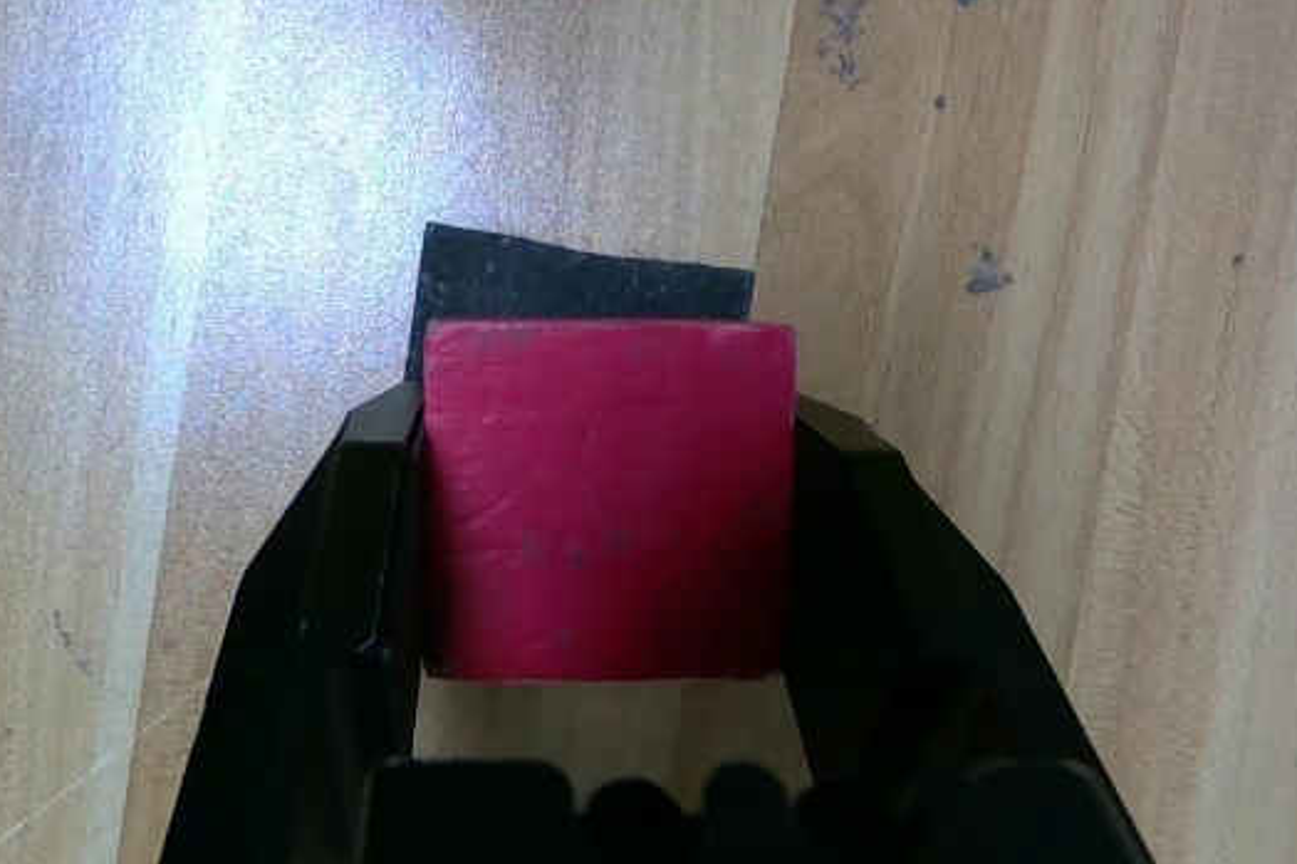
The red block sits 4 inches from the camera.
